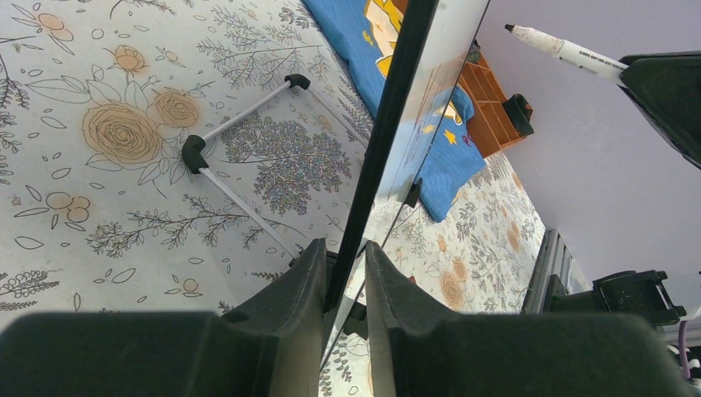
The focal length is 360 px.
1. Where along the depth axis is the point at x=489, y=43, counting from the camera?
78.9 cm.
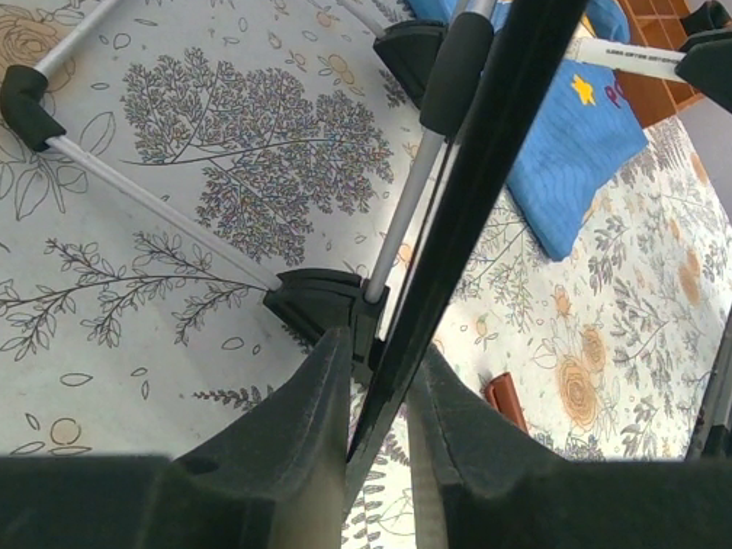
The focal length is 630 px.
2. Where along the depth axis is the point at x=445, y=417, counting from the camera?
9.0 cm.
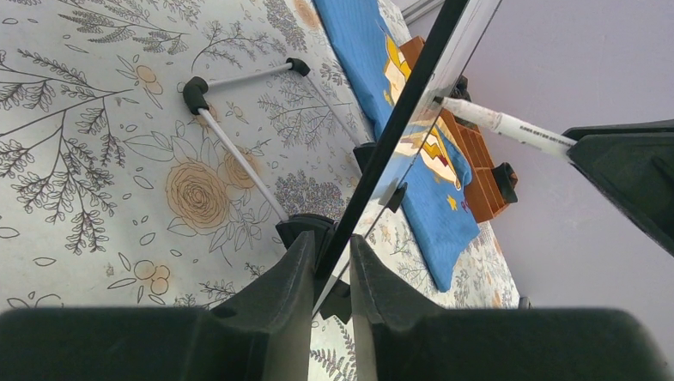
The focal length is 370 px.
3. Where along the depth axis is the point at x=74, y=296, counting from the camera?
13.7 cm.
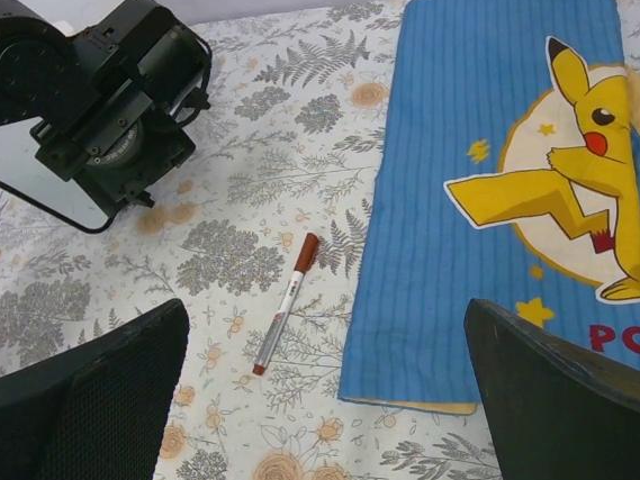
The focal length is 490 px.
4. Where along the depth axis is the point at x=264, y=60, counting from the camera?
66.4 cm.
